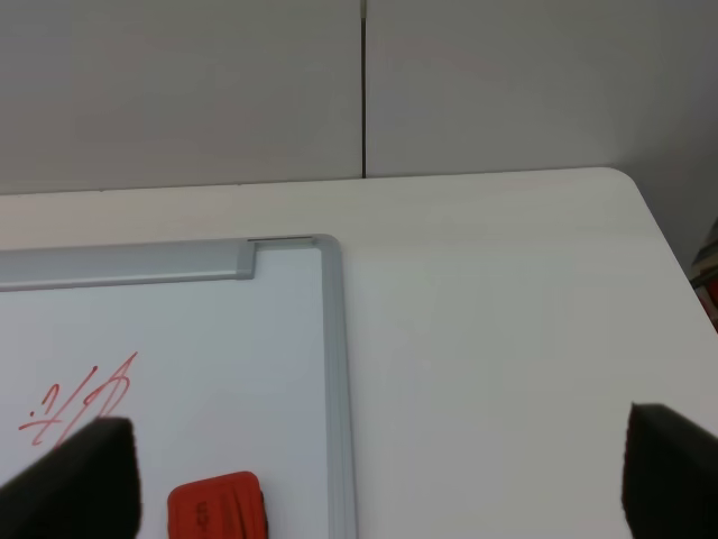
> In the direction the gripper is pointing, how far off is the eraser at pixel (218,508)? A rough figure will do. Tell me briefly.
About 22 centimetres along the axis.
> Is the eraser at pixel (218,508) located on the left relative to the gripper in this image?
yes
